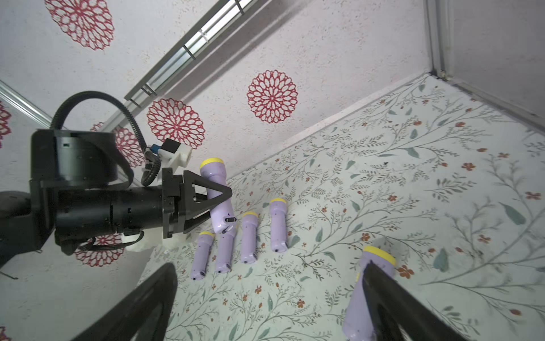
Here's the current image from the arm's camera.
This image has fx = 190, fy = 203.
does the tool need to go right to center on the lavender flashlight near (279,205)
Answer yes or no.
Yes
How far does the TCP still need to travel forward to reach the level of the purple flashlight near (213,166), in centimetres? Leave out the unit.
23
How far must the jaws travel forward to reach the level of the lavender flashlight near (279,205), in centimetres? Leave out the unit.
33
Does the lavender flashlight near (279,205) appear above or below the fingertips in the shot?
Above
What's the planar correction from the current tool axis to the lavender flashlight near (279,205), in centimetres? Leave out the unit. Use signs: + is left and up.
(-2, -21)
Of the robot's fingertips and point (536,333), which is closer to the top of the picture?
The robot's fingertips
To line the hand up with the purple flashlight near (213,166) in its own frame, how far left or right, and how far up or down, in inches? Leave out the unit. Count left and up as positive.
(4, -2)
